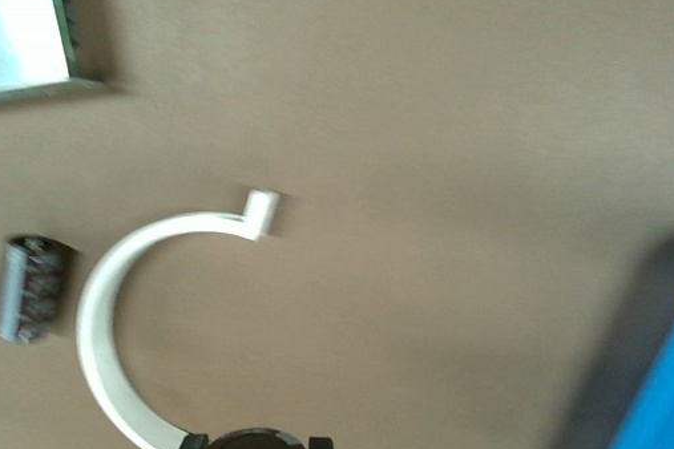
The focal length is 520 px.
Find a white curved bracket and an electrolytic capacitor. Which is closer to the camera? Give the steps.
White curved bracket: pixel (149, 432), depth ≈ 32.8 cm
Electrolytic capacitor: pixel (35, 259), depth ≈ 29.6 cm
Compare the depths: 29.6 < 32.8
Closer to the camera: electrolytic capacitor
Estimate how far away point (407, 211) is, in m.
0.280
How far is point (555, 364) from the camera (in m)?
0.294
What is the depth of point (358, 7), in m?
0.254
